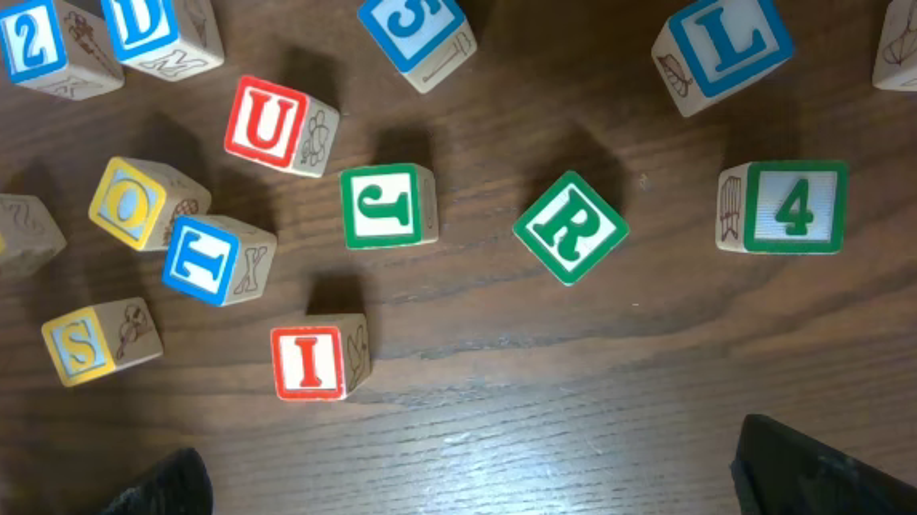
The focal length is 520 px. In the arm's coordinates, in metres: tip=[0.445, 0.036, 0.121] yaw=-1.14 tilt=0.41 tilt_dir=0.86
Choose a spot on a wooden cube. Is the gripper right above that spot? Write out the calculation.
Wooden cube: at (319, 349)
Spot straight below the gripper: (509, 351)
Gap right in the image ≈ -0.071 m
Gap up in the image ≈ 0.003 m
Image right, in the arm's axes = (cos(yaw), sin(yaw)) = (cos(-1.14), sin(-1.14)) = (0.418, -0.909)
Image up, in the arm's axes = (-sin(yaw), cos(yaw)) = (0.909, 0.418)
Move = gap right × image right + gap up × image up = -0.071 × (0.418, -0.909) + 0.003 × (0.909, 0.418) = (-0.027, 0.066) m
Target = tip + move = (0.445, 0.036) + (-0.027, 0.066) = (0.418, 0.102) m
Distance to move = √((-0.027)² + 0.066²) = 0.071 m
Lined up (within 0.02 m)? 0.071 ≥ 0.02, so no
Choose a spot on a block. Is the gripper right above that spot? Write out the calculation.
Block: at (389, 200)
Spot straight below the gripper: (509, 351)
Gap right in the image ≈ -0.042 m
Gap up in the image ≈ 0.060 m
Image right, in the arm's axes = (cos(yaw), sin(yaw)) = (cos(-1.14), sin(-1.14)) = (0.418, -0.909)
Image up, in the arm's axes = (-sin(yaw), cos(yaw)) = (0.909, 0.418)
Move = gap right × image right + gap up × image up = -0.042 × (0.418, -0.909) + 0.060 × (0.909, 0.418) = (0.037, 0.063) m
Target = tip + move = (0.445, 0.036) + (0.037, 0.063) = (0.482, 0.099) m
Distance to move = √(0.037² + 0.063²) = 0.073 m
Lined up (within 0.02 m)? 0.073 ≥ 0.02, so no
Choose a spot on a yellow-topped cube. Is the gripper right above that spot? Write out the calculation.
Yellow-topped cube: at (148, 194)
Spot straight below the gripper: (509, 351)
Gap right in the image ≈ -0.145 m
Gap up in the image ≈ 0.065 m
Image right, in the arm's axes = (cos(yaw), sin(yaw)) = (cos(-1.14), sin(-1.14)) = (0.418, -0.909)
Image up, in the arm's axes = (-sin(yaw), cos(yaw)) = (0.909, 0.418)
Move = gap right × image right + gap up × image up = -0.145 × (0.418, -0.909) + 0.065 × (0.909, 0.418) = (-0.002, 0.159) m
Target = tip + move = (0.445, 0.036) + (-0.002, 0.159) = (0.443, 0.195) m
Distance to move = √((-0.002)² + 0.159²) = 0.159 m
Lined up (within 0.02 m)? 0.159 ≥ 0.02, so no
